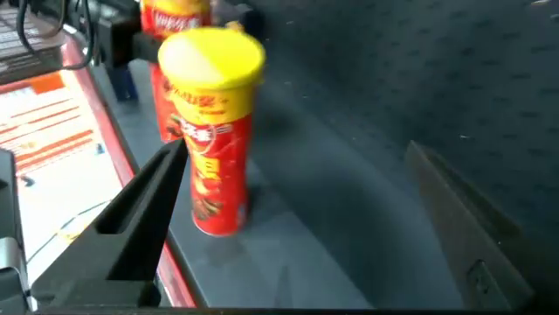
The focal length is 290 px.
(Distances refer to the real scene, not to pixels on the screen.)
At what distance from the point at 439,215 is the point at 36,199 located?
1.686m

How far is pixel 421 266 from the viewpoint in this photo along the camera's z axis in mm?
331

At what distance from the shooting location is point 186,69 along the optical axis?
19.1cm

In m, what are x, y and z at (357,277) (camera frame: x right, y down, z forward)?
(0.089, 0.135, 0.317)

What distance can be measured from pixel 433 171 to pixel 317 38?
0.381 meters

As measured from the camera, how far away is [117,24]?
29.9 centimetres

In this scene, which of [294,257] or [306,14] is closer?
[294,257]

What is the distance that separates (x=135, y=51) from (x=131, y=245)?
313 millimetres

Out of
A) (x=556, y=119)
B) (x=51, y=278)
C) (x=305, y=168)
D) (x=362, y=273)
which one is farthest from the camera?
(x=305, y=168)

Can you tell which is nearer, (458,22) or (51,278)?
(51,278)

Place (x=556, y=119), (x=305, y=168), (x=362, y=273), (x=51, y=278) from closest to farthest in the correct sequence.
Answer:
(x=51, y=278)
(x=556, y=119)
(x=362, y=273)
(x=305, y=168)

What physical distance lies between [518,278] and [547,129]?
0.872ft

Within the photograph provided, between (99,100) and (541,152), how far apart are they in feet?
1.949

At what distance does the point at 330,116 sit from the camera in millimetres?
469

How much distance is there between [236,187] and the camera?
0.920 ft

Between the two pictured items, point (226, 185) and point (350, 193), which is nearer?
point (226, 185)

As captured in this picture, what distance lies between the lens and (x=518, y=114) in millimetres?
263

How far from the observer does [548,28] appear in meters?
0.228

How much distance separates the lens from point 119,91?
18.60 inches

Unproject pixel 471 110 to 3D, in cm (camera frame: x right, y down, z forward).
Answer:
(20.1, -4.8, 29.5)

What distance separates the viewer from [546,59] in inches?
9.27

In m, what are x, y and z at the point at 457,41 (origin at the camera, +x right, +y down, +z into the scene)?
(0.180, -0.115, 0.283)

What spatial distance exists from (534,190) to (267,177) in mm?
295
